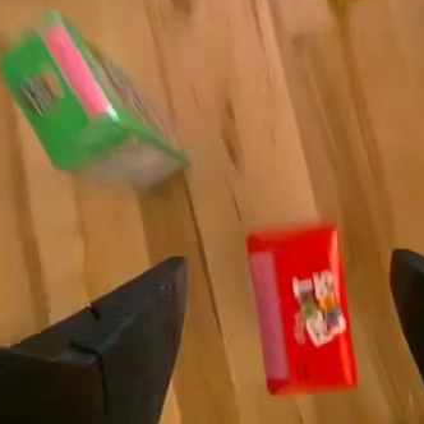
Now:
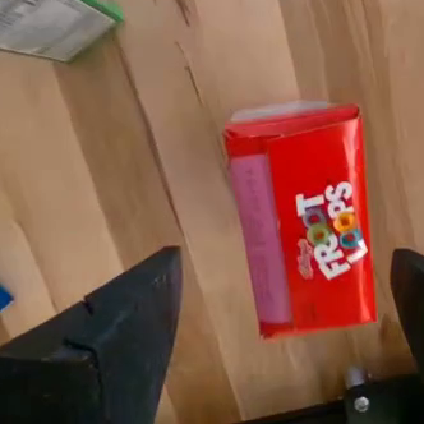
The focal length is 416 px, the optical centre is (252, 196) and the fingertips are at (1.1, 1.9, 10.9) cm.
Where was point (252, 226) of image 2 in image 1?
[263, 304]
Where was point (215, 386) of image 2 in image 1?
out of view
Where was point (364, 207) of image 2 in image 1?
[343, 292]
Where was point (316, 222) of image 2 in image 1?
[306, 301]
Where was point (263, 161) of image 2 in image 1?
[271, 256]
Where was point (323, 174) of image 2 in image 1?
[311, 264]
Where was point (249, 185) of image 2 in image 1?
[262, 273]
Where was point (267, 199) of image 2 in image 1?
[273, 283]
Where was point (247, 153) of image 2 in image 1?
[260, 250]
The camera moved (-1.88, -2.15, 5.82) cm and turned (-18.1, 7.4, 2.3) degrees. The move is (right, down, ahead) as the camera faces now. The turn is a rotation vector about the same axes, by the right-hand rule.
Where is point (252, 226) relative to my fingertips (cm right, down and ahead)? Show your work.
In image 1: (263, 304)
Lens distortion: small
Corrected for the turn = (263, 304) rotated by (18.1, -7.4, -2.3) degrees = (211, 171)
Disparity in y = 171 − 226 = -55 px
Pixels from centre = 171 − 196 = -25 px
Depth = (focal length × move down − pixels from centre × move ahead) / disparity = (416 × (-2.15) − (-25) × 5.82) / (-55) = (-894.4 − (-145.5)) / (-55) = -748.9 / (-55) = 13.6 cm
Right of the camera = (x − centre x) × depth / focal length = (252 − 252) × 13.6 / 416 = 0.0 cm
Down from the camera = (y − centre y) × depth / focal length = (226 − 196) × 13.6 / 416 = 1.0 cm
From the fingertips = (right, down, depth) − fingertips = (0.0, 1.0, 13.6) − (1.1, 1.9, 10.9) = (-1.1, -0.9, 2.7) cm
Is that point where the fingertips would close? no
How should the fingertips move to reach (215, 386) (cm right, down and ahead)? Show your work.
In image 1: out of view, so can't triangulate
Depth by eye ≈ 28.1 cm
Right of the camera = (x − centre x) × depth / focal length = (215 − 252) × 28.1 / 416 = -2.5 cm
Down from the camera = (y − centre y) × depth / focal length = (386 − 196) × 28.1 / 416 = 12.8 cm
From the fingertips = (right, down, depth) − fingertips = (-2.5, 12.8, 28.1) − (1.1, 1.9, 10.9) = (-3.6, 10.9, 17.2) cm
Is that point where the fingertips would close? no
